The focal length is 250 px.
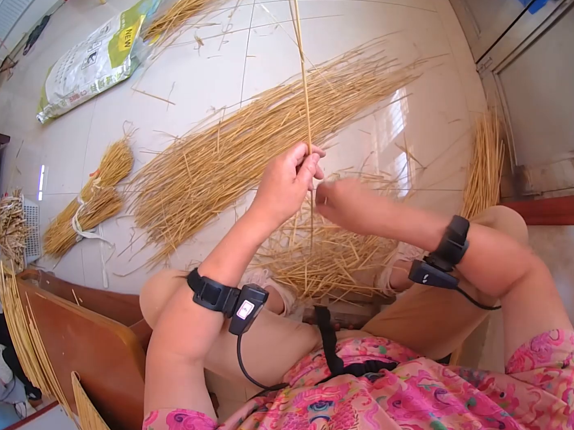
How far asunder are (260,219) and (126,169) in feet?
2.392

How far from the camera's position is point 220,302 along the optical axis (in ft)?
0.939

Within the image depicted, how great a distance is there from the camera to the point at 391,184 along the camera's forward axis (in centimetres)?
69.4

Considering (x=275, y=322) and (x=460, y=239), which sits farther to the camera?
(x=275, y=322)

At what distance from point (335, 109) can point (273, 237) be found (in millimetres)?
422

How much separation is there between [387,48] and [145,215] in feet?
3.328

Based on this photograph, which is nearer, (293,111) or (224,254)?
(224,254)

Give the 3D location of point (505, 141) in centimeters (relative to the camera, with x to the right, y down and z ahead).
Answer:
(75.3, -24.3, 59.0)

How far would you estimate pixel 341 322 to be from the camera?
20.79 inches

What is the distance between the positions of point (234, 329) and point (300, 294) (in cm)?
41.2

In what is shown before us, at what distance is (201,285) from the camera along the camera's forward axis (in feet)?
0.932

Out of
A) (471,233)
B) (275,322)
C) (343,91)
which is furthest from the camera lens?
(343,91)

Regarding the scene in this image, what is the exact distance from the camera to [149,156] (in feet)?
2.587

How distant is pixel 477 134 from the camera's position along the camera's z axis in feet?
2.035

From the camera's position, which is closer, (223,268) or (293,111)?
(223,268)

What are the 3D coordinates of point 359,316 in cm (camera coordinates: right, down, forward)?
(16.4, 23.7, 52.5)

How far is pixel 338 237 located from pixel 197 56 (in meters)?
0.828

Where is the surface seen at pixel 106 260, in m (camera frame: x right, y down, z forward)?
(-0.723, 0.194, 0.798)

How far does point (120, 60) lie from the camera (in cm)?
75.0

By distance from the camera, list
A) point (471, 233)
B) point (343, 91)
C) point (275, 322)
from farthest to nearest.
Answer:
point (343, 91), point (275, 322), point (471, 233)

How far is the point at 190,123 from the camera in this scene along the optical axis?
30.36 inches

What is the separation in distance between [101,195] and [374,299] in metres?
0.984

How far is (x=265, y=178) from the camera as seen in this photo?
0.311 meters
